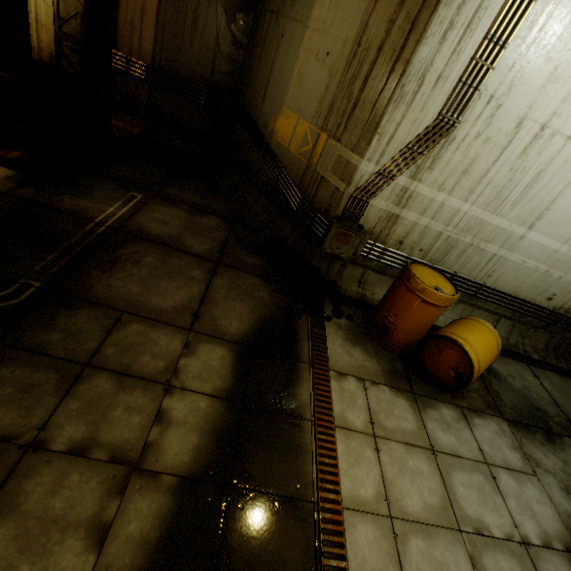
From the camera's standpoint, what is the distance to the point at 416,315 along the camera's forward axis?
13.8ft

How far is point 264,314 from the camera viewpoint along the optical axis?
4.29 meters

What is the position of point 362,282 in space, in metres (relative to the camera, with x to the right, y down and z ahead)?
(1.39, -0.05, 5.64)

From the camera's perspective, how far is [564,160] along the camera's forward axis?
14.4 feet

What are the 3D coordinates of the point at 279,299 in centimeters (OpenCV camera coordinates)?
(-9, 21, 468)

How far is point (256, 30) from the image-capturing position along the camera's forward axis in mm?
6218

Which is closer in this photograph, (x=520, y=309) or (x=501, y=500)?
(x=501, y=500)

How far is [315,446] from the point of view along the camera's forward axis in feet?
10.0

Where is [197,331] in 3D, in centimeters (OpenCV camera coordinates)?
(-103, 54, 365)

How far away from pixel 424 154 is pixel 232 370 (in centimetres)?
388

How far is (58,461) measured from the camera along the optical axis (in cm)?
227

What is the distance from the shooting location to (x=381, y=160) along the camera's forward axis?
4479mm

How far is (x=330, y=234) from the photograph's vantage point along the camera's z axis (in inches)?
197

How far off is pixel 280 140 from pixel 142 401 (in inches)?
199

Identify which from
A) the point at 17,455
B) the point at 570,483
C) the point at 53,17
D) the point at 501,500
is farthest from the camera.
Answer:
the point at 53,17

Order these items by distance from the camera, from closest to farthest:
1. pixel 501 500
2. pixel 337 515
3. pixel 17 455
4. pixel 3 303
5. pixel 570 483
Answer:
pixel 17 455 < pixel 337 515 < pixel 3 303 < pixel 501 500 < pixel 570 483

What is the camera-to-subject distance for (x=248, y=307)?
14.0 ft

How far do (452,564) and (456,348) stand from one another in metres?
2.25

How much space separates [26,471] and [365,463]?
9.20 feet

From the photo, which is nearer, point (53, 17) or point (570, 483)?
point (570, 483)

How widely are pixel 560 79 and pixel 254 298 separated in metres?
4.79

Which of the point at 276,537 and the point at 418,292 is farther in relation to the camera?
the point at 418,292

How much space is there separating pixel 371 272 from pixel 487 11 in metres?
3.63
